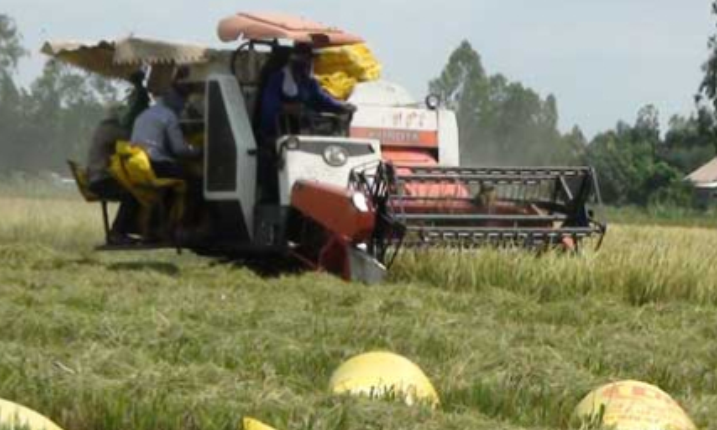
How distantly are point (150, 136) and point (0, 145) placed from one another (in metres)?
51.7

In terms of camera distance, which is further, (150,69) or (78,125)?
(78,125)

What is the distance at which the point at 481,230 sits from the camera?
1260cm

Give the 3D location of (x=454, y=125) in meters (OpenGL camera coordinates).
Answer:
(0.96, 0.90, -15.06)

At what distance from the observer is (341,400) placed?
566 cm

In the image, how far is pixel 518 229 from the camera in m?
12.9

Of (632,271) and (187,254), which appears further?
(187,254)

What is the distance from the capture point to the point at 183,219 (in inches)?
575

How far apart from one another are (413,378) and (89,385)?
1.35 m

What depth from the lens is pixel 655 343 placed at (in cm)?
832

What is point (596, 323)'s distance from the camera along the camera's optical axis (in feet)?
31.2

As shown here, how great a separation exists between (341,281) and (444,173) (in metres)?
1.61

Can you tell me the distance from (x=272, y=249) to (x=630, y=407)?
7.95 m

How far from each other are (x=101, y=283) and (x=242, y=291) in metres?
1.11

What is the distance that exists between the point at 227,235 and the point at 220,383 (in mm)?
7705

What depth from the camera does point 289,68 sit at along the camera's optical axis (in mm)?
13734

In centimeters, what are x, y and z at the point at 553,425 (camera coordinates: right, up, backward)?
(80, -87, -613)

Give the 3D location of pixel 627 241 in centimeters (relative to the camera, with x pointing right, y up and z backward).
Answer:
(241, -23, -1336)

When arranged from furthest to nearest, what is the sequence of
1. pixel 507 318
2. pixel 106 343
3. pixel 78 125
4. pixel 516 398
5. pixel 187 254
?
pixel 78 125
pixel 187 254
pixel 507 318
pixel 106 343
pixel 516 398

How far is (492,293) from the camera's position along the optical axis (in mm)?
11091

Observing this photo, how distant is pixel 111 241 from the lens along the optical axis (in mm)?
15267

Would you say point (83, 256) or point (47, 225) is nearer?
point (83, 256)

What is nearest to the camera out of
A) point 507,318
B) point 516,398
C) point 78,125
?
point 516,398
